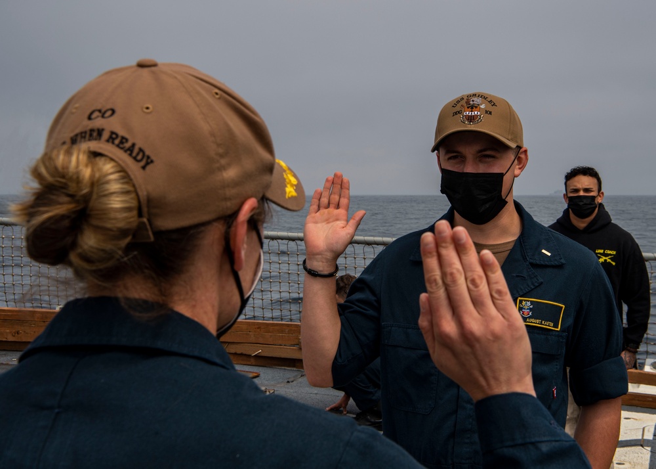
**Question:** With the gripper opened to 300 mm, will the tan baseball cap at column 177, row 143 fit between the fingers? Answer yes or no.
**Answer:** yes

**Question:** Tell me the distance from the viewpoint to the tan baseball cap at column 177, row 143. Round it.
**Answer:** 0.84 m

